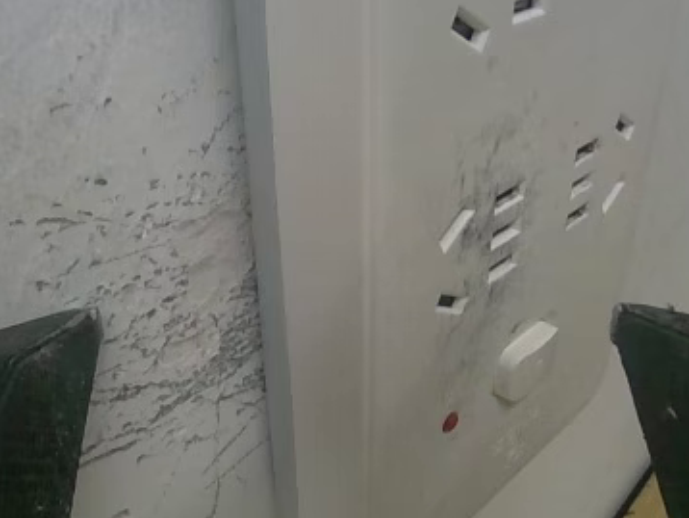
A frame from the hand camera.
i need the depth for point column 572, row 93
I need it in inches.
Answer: 4.9 in
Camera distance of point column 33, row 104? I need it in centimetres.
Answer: 8.7 cm
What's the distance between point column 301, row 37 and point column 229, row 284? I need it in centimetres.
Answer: 4.1 cm
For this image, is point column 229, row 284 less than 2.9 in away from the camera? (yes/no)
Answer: No
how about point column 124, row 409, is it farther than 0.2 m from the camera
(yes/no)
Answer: No
